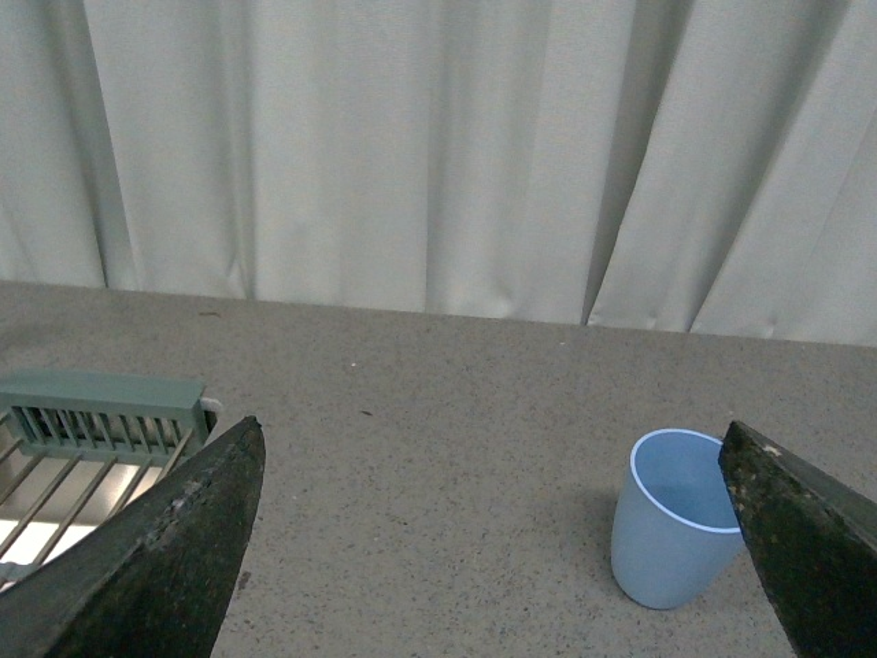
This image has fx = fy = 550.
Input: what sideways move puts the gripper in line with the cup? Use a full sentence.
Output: Lining my fingers up with the cup takes a sideways move of 0.124 meters to the right.
